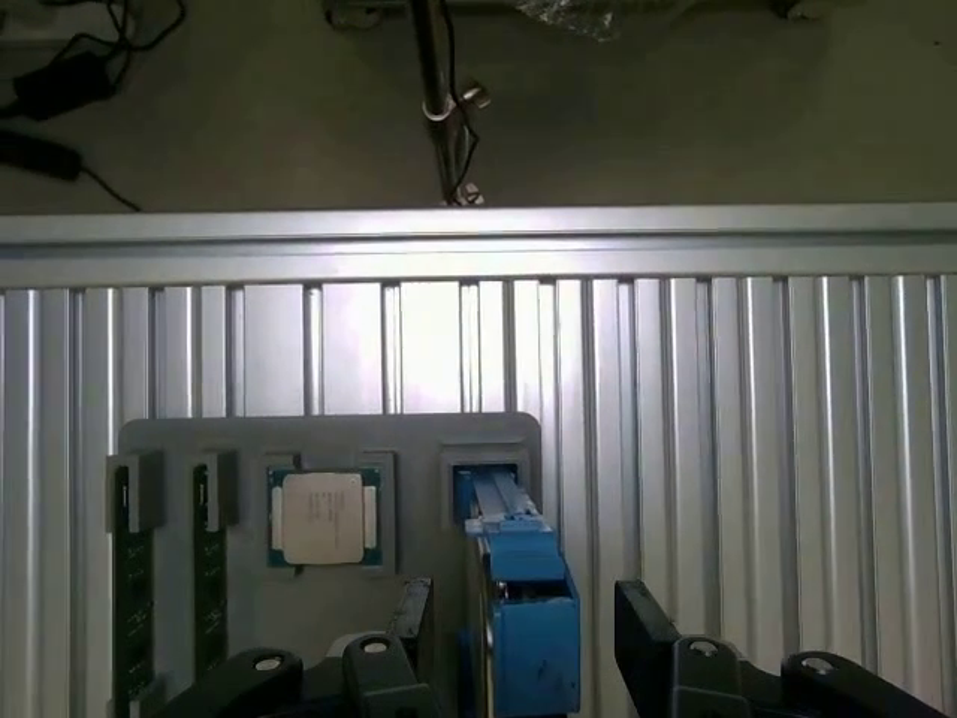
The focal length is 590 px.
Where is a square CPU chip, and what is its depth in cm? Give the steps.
Position in the image: (323, 512)
Endpoints: (269, 516), (377, 516)
Size in the image = 377 − 269 = 108 px
Physical size ≈ 5.0 cm
Depth = focal length × physical size / size in the image = 590 × 5.0 / 108 = 27.3 cm
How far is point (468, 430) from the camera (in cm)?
28.5
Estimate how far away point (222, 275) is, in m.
0.295
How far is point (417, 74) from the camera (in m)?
1.136
